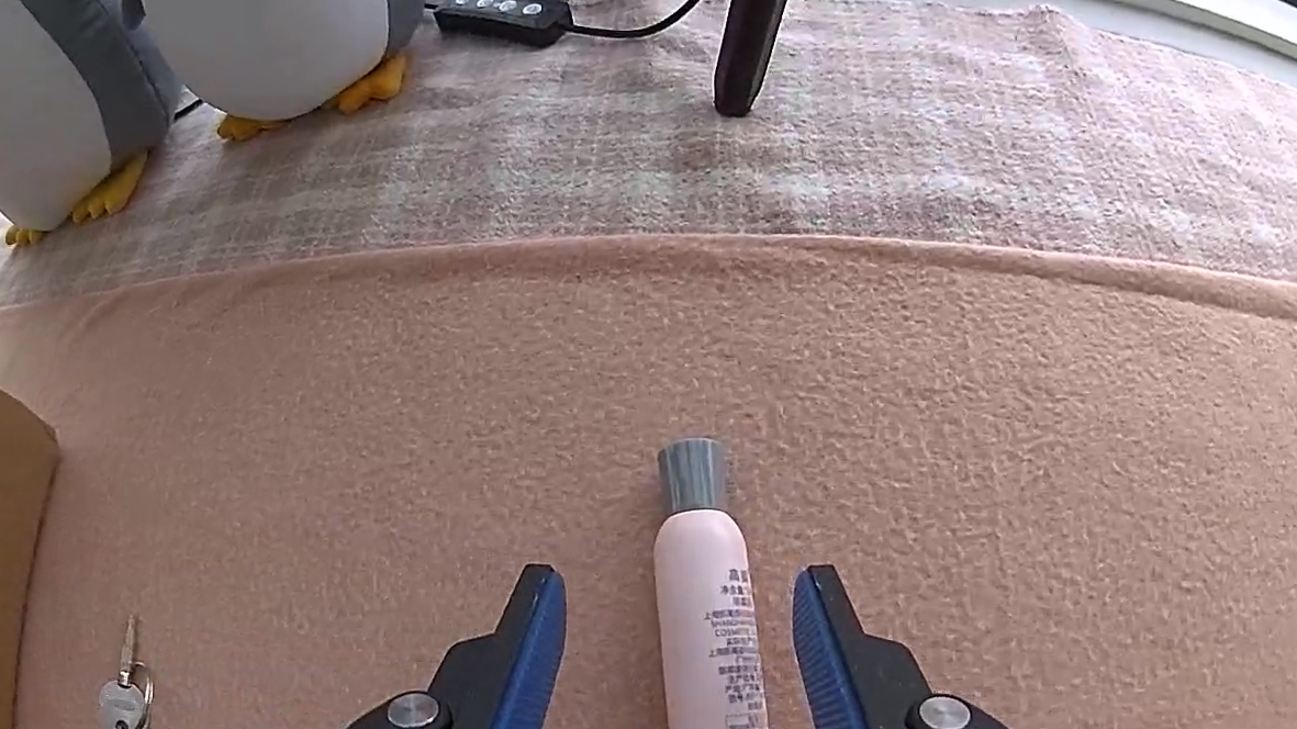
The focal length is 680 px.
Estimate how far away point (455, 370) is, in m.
0.18
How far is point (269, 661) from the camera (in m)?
0.15
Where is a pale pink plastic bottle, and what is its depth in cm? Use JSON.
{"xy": [718, 722], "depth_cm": 12.2}
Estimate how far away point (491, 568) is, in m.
0.16
